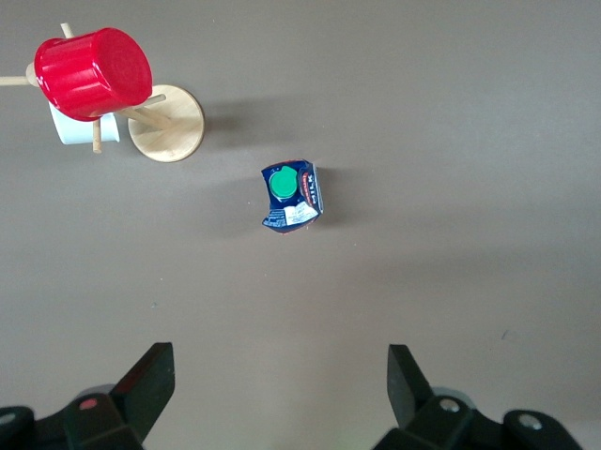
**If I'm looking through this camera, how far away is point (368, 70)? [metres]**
Approx. 0.585 metres.

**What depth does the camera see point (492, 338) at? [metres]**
Approx. 0.639 metres.

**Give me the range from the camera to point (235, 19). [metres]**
Approx. 0.579 metres.

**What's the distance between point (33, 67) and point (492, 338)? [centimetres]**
Approx. 73.9 centimetres.

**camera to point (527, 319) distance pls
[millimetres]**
Approx. 632 millimetres.

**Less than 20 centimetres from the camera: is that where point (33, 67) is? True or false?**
False.

